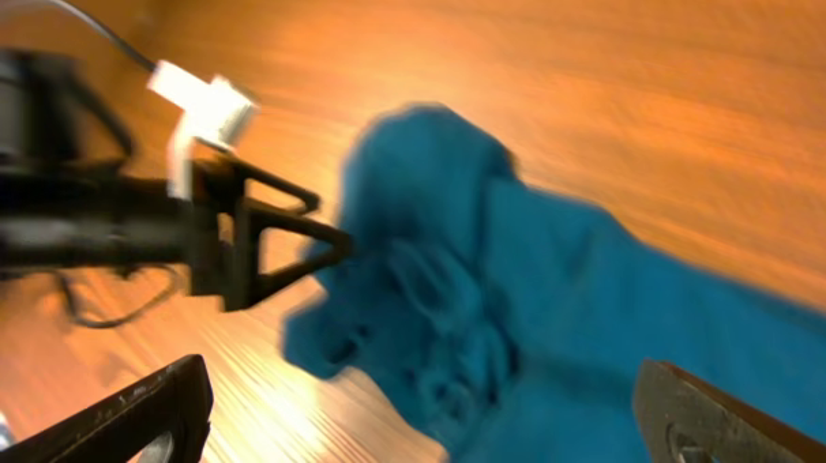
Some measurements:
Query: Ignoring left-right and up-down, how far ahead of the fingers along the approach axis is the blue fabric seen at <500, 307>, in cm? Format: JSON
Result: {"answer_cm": 20.4}
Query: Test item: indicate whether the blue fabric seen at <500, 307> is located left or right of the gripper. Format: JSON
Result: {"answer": "right"}
